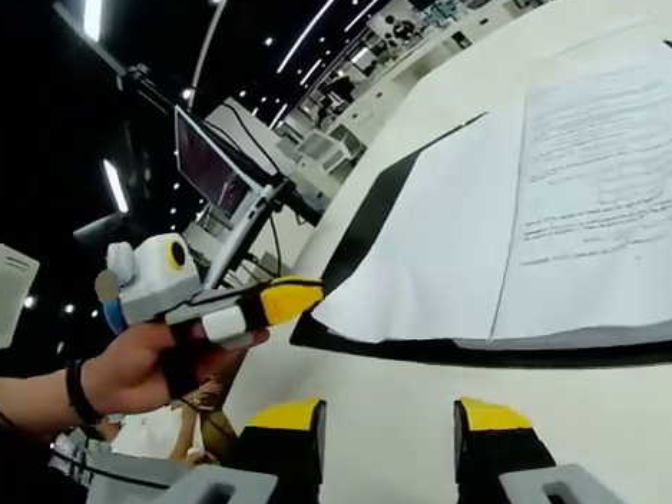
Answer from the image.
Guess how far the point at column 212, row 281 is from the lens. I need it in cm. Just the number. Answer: 49.2
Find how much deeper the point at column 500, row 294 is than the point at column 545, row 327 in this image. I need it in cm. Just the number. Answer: 3.5
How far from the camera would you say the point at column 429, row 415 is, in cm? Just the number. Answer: 14.2
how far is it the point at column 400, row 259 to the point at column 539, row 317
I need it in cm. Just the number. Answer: 15.6
